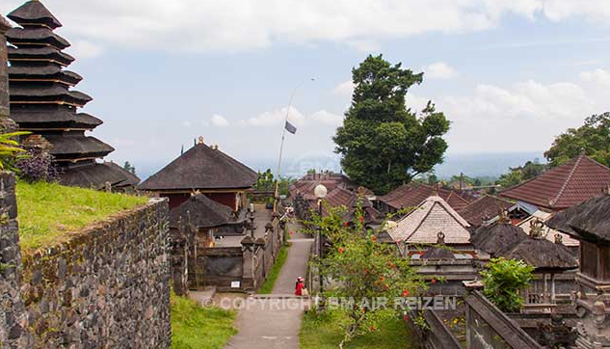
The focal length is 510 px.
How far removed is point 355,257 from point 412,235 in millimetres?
7150

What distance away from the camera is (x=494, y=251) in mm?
11499

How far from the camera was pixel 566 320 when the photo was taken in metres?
9.32

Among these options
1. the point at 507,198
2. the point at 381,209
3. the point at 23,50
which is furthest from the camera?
the point at 381,209

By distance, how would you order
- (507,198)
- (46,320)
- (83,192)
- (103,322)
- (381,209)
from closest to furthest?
(46,320) < (103,322) < (83,192) < (507,198) < (381,209)

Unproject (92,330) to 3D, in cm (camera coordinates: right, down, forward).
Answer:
(-240, 175, 585)

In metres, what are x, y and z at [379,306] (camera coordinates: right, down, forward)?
(1.51, 2.67, 10.40)

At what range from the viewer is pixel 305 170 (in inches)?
2519

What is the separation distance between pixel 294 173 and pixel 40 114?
5322 cm

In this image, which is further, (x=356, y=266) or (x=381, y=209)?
(x=381, y=209)

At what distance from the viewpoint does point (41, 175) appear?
258 inches

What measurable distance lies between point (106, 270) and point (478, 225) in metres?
19.8

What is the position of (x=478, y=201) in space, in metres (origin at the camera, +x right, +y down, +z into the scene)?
(8.99, 1.37, 26.42)

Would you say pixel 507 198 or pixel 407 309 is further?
pixel 507 198

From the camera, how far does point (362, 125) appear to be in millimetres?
40272

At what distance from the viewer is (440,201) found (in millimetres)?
17630

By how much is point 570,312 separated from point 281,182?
46804mm

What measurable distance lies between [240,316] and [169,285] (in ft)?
12.7

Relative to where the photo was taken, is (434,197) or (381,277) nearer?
(381,277)

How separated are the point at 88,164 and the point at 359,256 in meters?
12.1

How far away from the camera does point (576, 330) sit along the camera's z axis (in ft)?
27.1

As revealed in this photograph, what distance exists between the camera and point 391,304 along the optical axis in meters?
10.4

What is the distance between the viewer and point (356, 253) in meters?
10.1
